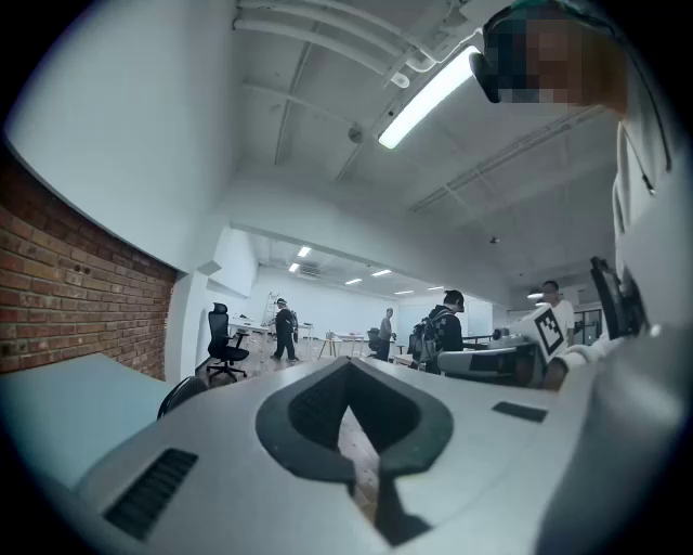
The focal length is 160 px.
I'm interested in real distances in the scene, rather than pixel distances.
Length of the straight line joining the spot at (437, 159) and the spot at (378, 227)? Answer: 1384 mm
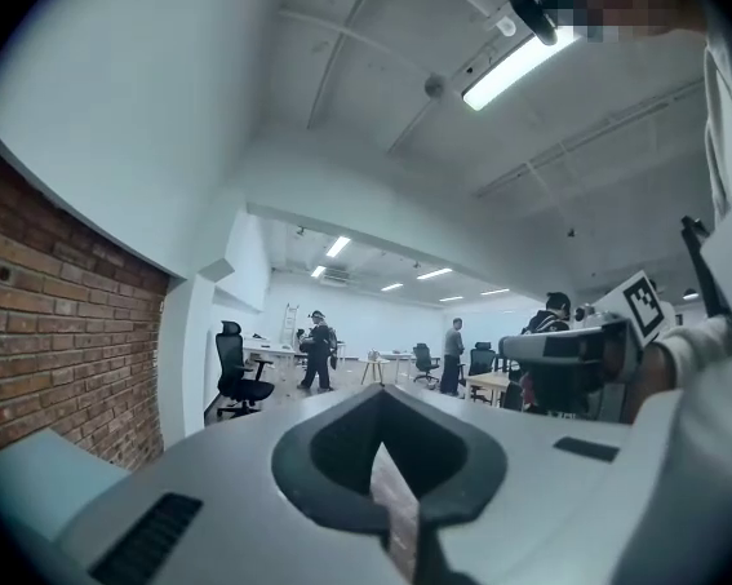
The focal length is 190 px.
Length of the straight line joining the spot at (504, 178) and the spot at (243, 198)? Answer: 3200 mm
